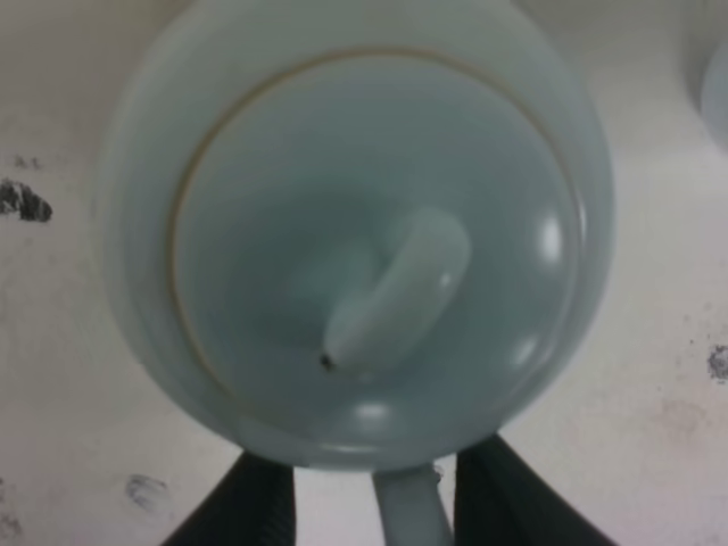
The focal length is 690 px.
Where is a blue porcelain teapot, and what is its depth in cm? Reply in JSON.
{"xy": [364, 226], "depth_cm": 7.4}
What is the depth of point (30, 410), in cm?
15.6
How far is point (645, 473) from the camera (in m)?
0.183
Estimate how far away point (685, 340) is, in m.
0.172
